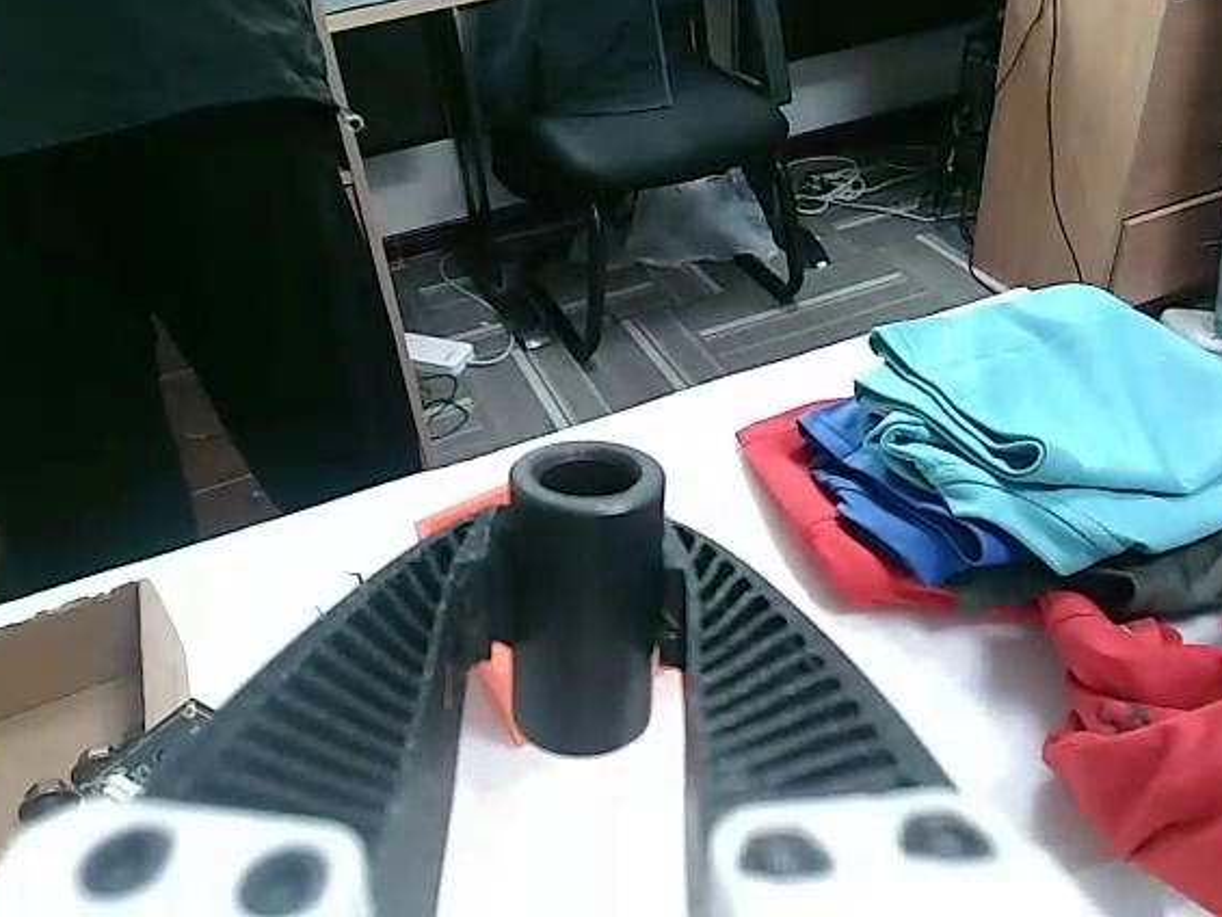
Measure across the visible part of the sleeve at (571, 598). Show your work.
Real size ≈ 2.0 cm
Opposite edges: (513, 595), (662, 603)
Size in the image = √((662 - 513)² + (603 - 595)²) = 149 px
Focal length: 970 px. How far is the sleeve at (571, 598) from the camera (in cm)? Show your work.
Depth = focal length × real size / size in the image = 970 × 2.0 / 149 = 13.0 cm
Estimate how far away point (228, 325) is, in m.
0.864
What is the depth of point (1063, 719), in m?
0.389
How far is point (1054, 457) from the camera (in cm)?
39.5
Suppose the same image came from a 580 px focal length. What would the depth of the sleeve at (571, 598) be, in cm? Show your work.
Depth = focal length × real size / size in the image = 580 × 2.0 / 149 = 7.8 cm
